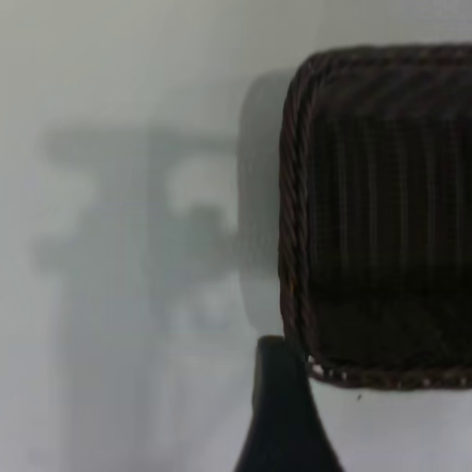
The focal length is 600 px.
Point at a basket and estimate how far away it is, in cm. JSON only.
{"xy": [380, 197], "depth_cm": 42.4}
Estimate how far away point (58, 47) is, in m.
0.430
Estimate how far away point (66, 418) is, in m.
0.435
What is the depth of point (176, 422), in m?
0.441
